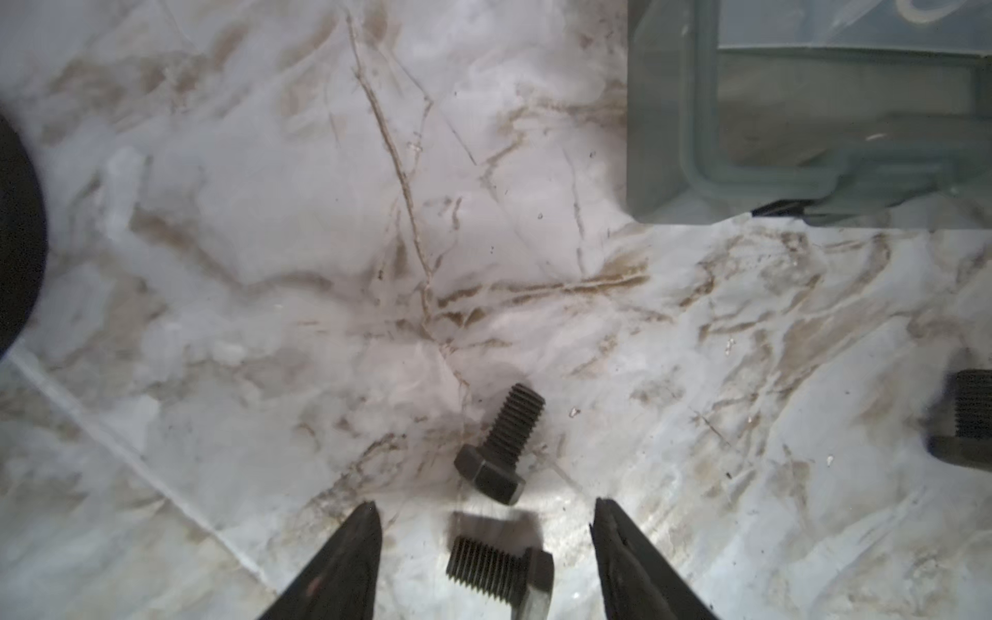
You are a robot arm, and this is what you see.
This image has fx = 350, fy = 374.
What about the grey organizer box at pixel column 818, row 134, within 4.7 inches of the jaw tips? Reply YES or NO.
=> NO
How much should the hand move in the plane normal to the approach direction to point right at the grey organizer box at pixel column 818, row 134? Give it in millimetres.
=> right 125, then up 88
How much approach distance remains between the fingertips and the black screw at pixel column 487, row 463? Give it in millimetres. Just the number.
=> 14
